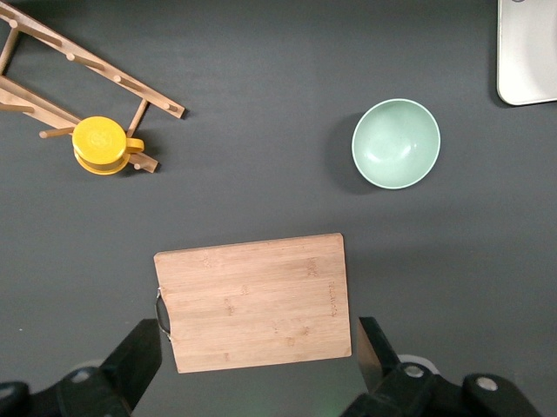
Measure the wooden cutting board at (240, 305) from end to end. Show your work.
Real size ≈ 32.3 cm
Edges: (168, 313), (347, 294)
Apparent size = √((347 − 168)² + (313 − 294)²) = 180 px
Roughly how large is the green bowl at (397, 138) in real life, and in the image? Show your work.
Real size ≈ 13.6 cm
Edges: (363, 176), (428, 111)
Apparent size = √((428 − 363)² + (176 − 111)²) = 92 px
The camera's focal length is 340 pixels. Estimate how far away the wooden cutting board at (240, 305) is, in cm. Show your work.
Depth = focal length × real size ÷ apparent size = 340 × 32.3 ÷ 180 = 61.0 cm
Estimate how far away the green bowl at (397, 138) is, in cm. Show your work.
Depth = focal length × real size ÷ apparent size = 340 × 13.6 ÷ 92 = 50.3 cm
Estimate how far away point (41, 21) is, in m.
0.52
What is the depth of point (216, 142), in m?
0.56
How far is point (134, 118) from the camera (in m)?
0.54
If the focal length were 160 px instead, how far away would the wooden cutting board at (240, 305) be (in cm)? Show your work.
Depth = focal length × real size ÷ apparent size = 160 × 32.3 ÷ 180 = 28.7 cm
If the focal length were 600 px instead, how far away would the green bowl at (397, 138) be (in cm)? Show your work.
Depth = focal length × real size ÷ apparent size = 600 × 13.6 ÷ 92 = 88.7 cm
